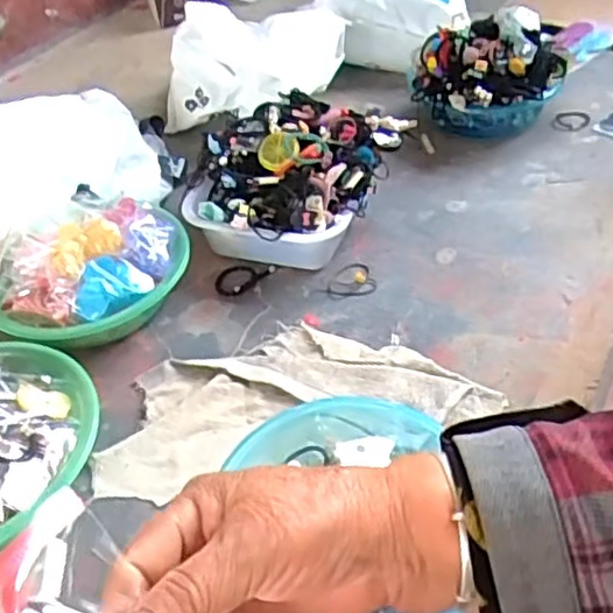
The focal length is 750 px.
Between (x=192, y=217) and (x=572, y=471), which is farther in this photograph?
(x=192, y=217)

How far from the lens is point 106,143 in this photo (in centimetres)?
108.2

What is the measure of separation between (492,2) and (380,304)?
0.996 m

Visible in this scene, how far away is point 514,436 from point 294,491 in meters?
0.093

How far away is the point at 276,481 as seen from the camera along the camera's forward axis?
0.295m

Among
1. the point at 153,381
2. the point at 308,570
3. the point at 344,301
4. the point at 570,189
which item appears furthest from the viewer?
the point at 570,189

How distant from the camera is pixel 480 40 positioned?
40.71 inches

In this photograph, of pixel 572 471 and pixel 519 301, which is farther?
pixel 519 301

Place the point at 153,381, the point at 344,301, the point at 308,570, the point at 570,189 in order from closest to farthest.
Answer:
the point at 308,570 → the point at 153,381 → the point at 344,301 → the point at 570,189

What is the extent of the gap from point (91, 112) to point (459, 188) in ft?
1.842

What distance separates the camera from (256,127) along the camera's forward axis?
94.4cm

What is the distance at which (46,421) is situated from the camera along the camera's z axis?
27.30 inches

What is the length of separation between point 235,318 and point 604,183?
1.755 ft

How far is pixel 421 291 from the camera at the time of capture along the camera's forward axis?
89.1 centimetres

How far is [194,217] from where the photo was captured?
3.018ft

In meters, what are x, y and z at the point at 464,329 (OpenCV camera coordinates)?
(0.176, 0.025, 0.835)

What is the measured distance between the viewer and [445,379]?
30.39 inches

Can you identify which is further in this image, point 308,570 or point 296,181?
point 296,181

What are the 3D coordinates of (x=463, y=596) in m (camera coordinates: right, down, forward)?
(0.060, 0.111, 0.291)

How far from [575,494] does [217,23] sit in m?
1.037

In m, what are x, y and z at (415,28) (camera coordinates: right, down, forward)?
(0.186, -0.473, 1.250)

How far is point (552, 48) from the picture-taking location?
1.091 m

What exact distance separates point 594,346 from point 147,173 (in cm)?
65.5
